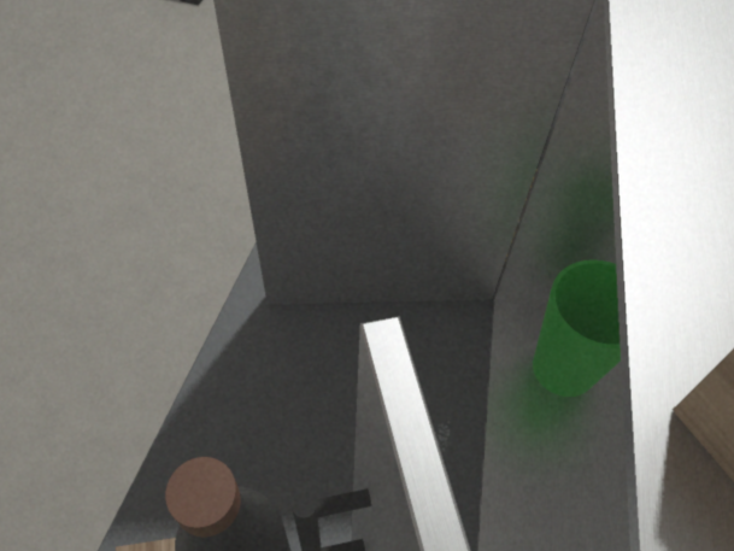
Input: The cup located at 588,315 farther than the bottle located at 223,517 by?
A: 27 cm
B: 16 cm
Output: A
Input: The surface at 398,119 farther than the surface at 685,446 by?
A: 10 cm
B: 21 cm
C: 15 cm
Output: B
Input: The surface at 357,294 farther than the surface at 282,217 by?
A: 6 cm
B: 25 cm
C: 15 cm
D: 9 cm
Output: D
Input: The surface at 151,250 farther than the surface at 591,222 by?
A: 56 cm
B: 100 cm
Output: B
Input: Can you tell how far the surface at 104,312 is from the camera?
A: 221 cm
B: 142 cm
C: 342 cm
D: 92 cm
Output: B
